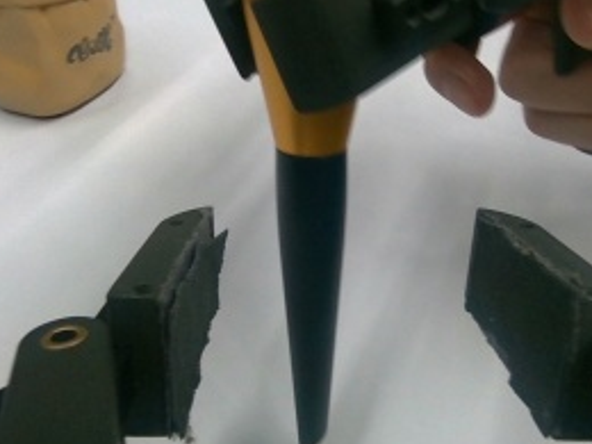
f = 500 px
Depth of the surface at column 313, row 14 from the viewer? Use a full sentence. The depth of the surface at column 313, row 14 is 7.9 centimetres.
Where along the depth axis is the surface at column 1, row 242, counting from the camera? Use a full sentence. The surface at column 1, row 242 is at a depth of 20.9 centimetres.
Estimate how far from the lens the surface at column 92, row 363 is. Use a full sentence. In this image, the depth of the surface at column 92, row 363 is roughly 6.1 centimetres.
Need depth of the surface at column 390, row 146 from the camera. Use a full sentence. From the lens, the surface at column 390, row 146 is about 28.0 centimetres away.
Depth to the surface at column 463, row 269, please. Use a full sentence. The camera is separated from the surface at column 463, row 269 by 22.9 centimetres.
